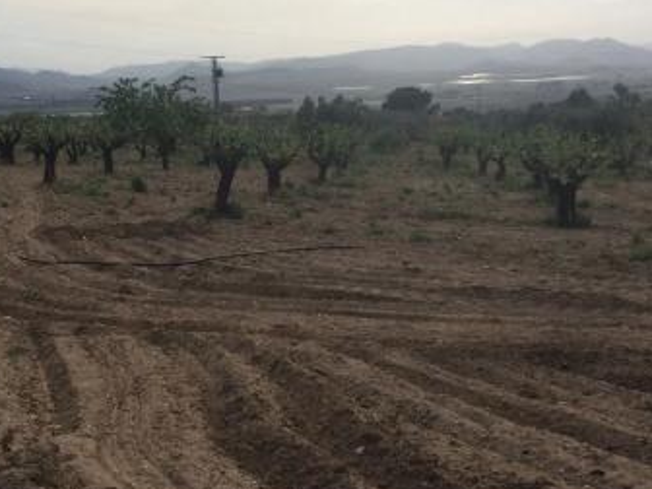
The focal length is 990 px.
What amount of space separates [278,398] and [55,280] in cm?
818

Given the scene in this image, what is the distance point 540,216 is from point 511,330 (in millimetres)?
14997

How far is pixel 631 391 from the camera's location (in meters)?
11.3

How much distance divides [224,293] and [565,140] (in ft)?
45.2

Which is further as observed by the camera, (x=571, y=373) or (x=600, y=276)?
(x=600, y=276)

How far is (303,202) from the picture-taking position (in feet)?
103

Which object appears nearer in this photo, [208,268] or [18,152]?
[208,268]

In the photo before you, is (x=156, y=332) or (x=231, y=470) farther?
(x=156, y=332)

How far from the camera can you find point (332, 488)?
8863mm

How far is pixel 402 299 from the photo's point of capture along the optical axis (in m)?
16.0

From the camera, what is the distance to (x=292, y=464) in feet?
30.7

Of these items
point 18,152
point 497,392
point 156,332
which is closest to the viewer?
point 497,392

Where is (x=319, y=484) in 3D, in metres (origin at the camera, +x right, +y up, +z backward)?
(-0.06, -2.20, -8.97)

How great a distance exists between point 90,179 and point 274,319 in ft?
80.0

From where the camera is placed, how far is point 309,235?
77.6 feet

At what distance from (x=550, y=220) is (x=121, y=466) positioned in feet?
63.1

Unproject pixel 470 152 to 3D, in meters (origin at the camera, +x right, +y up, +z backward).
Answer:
(8.70, 5.54, -61.12)

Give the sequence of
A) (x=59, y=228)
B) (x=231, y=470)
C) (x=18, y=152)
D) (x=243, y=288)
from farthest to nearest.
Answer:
(x=18, y=152) → (x=59, y=228) → (x=243, y=288) → (x=231, y=470)

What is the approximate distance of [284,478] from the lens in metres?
9.14

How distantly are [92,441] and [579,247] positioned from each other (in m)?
14.6

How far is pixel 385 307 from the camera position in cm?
1552

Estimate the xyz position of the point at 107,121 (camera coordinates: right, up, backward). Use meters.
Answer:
(-10.07, 5.68, -45.29)

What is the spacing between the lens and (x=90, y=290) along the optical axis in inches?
671
